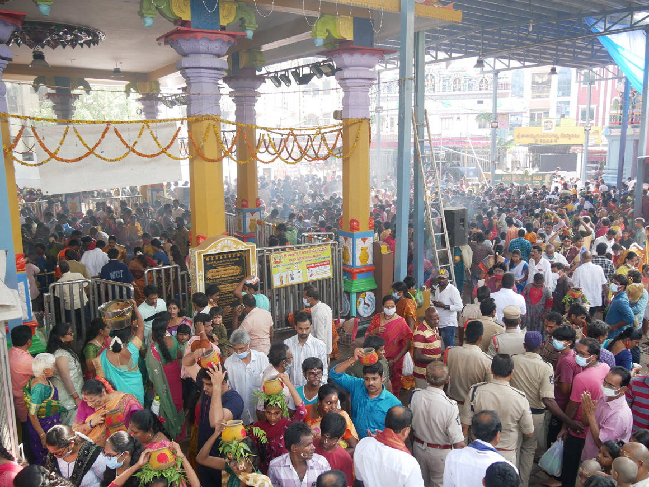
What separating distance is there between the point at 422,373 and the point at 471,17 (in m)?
13.1

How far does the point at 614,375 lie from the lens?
3798 mm

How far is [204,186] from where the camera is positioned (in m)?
7.61

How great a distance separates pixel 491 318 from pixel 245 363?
269cm

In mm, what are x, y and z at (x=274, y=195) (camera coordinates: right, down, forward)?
(-2340, -2258, 24047)

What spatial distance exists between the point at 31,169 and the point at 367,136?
62.7 feet

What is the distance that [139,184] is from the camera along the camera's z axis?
27.5 feet

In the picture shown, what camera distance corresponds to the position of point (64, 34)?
9919 mm

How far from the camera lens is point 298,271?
8029 mm

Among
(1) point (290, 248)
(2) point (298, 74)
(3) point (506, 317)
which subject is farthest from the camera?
(2) point (298, 74)

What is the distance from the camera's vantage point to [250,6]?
25.5 feet

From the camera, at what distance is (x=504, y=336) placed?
4996mm

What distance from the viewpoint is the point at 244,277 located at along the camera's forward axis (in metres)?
7.70

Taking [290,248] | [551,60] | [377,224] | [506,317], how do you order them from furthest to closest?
[551,60] → [377,224] → [290,248] → [506,317]

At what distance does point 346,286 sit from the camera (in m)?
8.72

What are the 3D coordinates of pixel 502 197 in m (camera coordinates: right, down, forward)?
(6.45, -1.67, 18.51)

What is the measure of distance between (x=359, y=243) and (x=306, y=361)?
16.1 ft

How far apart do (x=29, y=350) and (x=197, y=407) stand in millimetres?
2738

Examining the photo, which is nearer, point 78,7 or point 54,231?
point 78,7

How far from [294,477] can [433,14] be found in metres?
7.91

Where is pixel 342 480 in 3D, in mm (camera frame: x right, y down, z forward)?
(96, 1252, 2700)

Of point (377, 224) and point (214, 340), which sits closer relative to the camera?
point (214, 340)

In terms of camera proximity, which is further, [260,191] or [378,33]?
[260,191]
